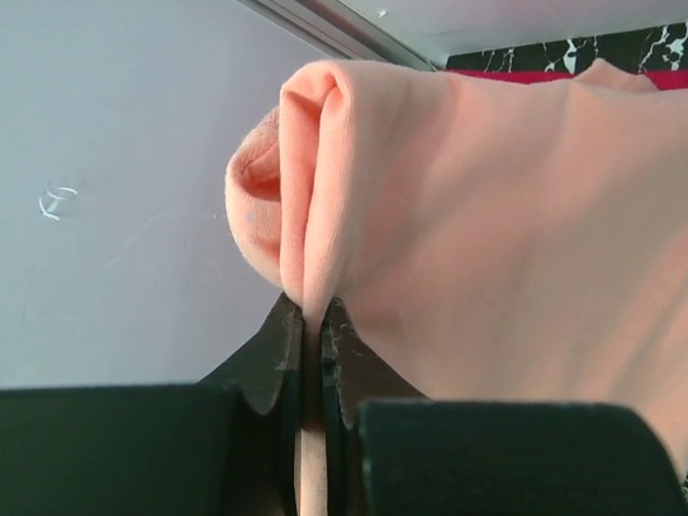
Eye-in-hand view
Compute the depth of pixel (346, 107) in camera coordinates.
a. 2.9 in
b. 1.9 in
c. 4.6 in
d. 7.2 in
c.
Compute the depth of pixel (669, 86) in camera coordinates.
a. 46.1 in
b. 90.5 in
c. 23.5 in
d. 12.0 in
d.
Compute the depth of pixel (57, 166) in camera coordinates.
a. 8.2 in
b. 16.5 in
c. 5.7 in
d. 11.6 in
d.
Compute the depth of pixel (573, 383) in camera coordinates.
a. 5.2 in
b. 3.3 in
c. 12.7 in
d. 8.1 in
d.
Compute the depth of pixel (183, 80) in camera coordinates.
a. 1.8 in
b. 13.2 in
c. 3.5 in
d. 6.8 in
b.
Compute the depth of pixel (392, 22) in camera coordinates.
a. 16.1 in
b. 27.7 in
a.
